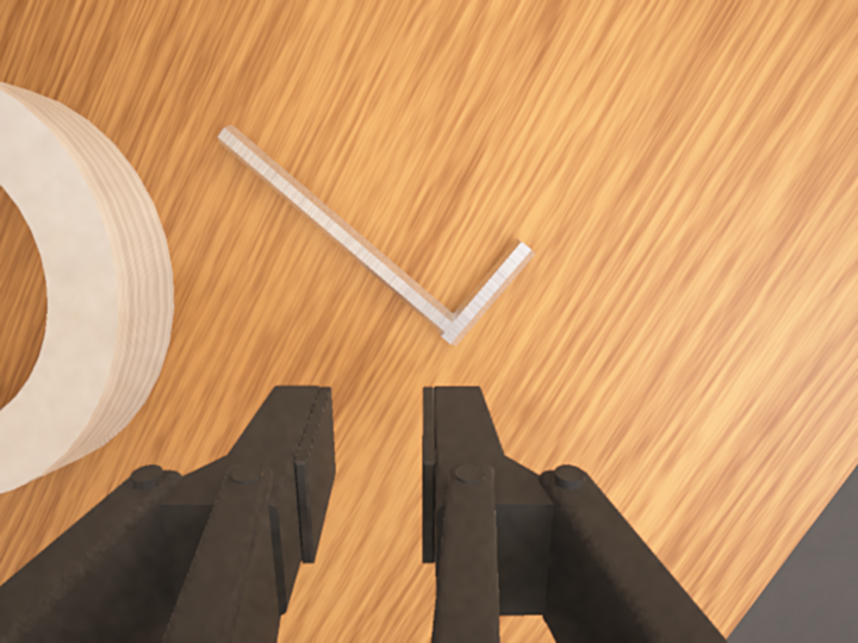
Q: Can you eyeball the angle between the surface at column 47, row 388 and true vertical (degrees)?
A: ~90 deg
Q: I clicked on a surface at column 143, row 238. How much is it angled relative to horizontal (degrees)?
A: ~90 deg
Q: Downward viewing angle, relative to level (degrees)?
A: ~78 deg
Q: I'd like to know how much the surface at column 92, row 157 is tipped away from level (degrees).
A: ~90 deg
